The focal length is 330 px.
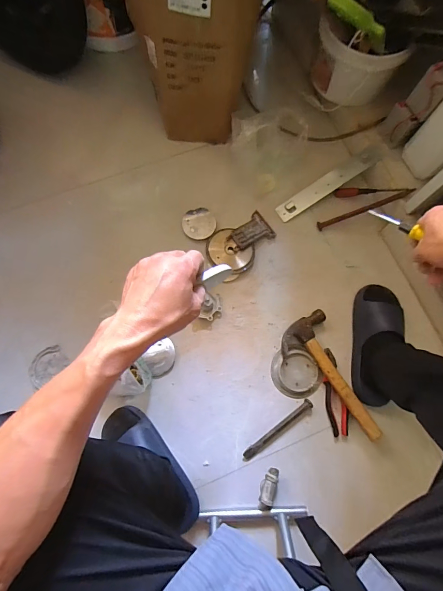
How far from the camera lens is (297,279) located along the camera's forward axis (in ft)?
2.744

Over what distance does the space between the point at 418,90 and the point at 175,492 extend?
0.983m

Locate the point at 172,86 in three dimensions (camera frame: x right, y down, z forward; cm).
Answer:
(-11.3, -48.3, 76.6)

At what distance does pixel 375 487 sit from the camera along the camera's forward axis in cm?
70.8

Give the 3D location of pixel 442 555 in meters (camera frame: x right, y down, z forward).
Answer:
(0.233, 0.273, 0.349)

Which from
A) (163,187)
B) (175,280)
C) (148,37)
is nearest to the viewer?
(175,280)

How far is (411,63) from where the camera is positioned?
82.4cm

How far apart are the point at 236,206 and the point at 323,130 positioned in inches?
15.76

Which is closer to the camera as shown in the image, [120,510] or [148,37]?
[120,510]

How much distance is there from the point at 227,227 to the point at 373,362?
474mm

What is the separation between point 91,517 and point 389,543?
0.334 m

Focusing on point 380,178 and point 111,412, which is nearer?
point 111,412

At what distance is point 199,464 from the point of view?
729mm

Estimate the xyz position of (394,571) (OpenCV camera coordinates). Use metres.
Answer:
(0.190, 0.304, 0.364)

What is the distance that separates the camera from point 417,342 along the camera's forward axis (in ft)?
2.691

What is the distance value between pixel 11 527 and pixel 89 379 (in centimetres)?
12.0

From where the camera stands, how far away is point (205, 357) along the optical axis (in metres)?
0.788

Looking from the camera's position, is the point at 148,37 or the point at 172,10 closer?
the point at 172,10

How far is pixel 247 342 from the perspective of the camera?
80.2 centimetres

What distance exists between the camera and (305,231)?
0.875m

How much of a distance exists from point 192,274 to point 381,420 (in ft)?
1.987

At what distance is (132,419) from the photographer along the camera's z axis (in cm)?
72.3

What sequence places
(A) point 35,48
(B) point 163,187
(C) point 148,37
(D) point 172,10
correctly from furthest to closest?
(A) point 35,48 → (B) point 163,187 → (C) point 148,37 → (D) point 172,10
